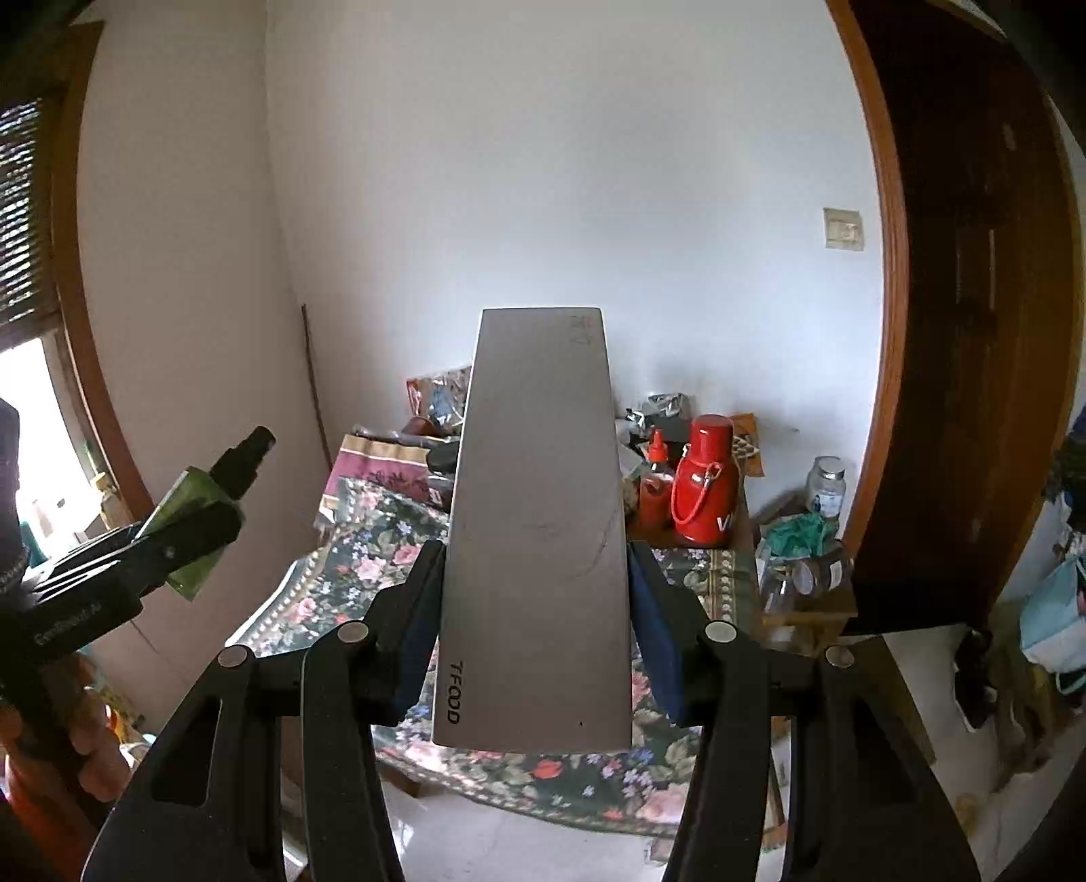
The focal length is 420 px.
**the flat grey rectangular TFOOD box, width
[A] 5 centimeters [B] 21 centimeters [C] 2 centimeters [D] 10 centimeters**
A

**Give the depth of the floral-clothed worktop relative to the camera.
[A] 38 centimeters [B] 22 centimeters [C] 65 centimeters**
C

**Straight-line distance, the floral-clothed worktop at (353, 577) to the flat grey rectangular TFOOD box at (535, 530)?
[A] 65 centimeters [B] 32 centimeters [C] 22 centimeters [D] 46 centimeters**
A

